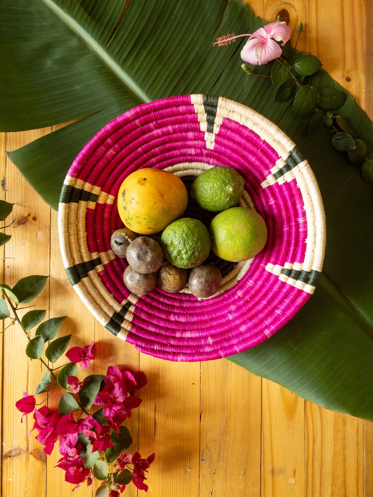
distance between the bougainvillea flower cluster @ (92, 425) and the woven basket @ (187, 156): 397 mm
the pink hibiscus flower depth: 549 mm
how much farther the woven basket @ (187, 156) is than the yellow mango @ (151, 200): 78 mm
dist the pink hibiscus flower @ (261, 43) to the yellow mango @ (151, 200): 260 mm
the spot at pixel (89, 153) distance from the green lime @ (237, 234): 209 mm
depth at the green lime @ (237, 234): 477 mm
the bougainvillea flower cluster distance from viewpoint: 602 mm
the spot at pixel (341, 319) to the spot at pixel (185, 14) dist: 458 mm
